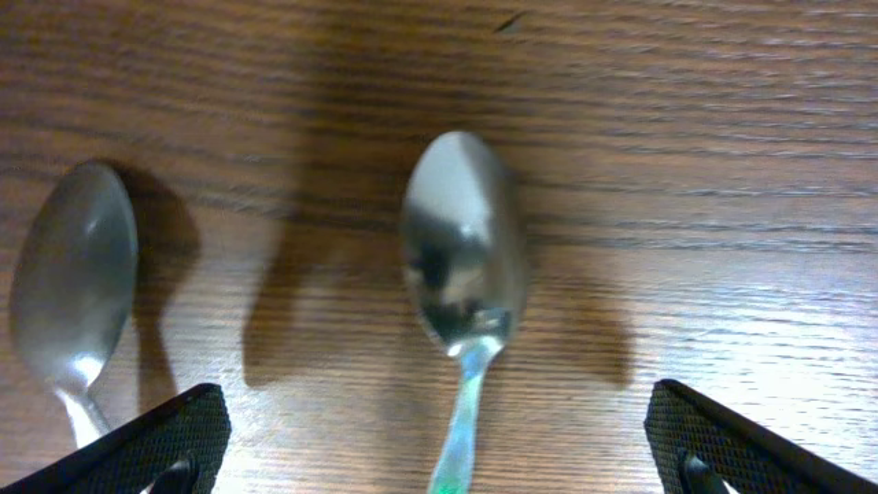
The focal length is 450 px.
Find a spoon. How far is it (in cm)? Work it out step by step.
Pixel: (77, 262)
Edge pixels: (55, 392), (95, 162)
Size in the image = sqrt((95 - 55)**2 + (392 - 162)**2) = 233 px
True size ~ 4.7 cm
Depth = focal length * true size / size in the image = 450 * 4.7 / 233 = 9.1 cm
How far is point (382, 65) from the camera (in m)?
0.083
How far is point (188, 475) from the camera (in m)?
0.083
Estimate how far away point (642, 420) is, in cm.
10.6
